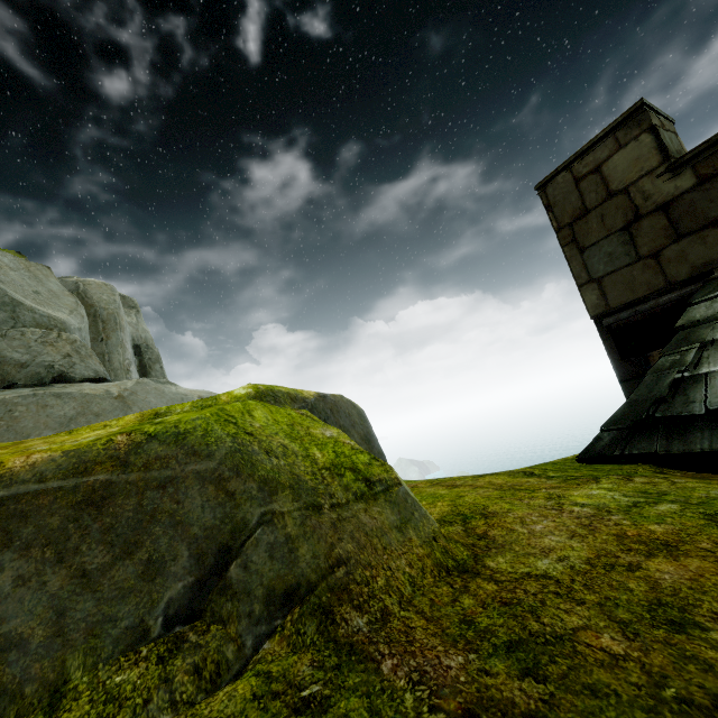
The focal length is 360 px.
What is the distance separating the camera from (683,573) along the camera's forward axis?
122cm

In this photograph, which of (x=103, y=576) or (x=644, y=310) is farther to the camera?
(x=644, y=310)

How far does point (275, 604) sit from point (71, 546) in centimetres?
73

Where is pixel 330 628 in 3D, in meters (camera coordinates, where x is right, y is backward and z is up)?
(-0.09, -1.13, -0.85)

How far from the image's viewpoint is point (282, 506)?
1.44 meters

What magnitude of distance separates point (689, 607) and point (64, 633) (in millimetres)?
1894

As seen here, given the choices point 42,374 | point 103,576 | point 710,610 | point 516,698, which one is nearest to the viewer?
point 516,698

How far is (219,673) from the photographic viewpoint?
1.06m

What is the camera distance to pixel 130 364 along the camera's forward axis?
12.2m

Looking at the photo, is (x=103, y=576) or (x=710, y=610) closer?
(x=710, y=610)

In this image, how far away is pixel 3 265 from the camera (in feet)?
27.5

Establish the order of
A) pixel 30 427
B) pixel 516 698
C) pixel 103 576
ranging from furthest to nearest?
1. pixel 30 427
2. pixel 103 576
3. pixel 516 698

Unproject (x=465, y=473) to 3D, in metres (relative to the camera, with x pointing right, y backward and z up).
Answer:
(21.21, -71.81, -23.00)

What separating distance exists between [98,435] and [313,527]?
107 cm

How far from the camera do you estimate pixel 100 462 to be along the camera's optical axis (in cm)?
140

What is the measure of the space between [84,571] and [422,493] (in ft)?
7.40

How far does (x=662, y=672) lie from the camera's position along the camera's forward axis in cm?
86

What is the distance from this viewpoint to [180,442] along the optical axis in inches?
60.0

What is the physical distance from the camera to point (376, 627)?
1.13 m

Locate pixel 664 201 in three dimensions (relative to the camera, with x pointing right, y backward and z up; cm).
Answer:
(319, -375, 165)

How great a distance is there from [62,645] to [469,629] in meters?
1.25

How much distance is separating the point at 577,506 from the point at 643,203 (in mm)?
3689

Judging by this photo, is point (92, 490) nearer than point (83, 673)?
No
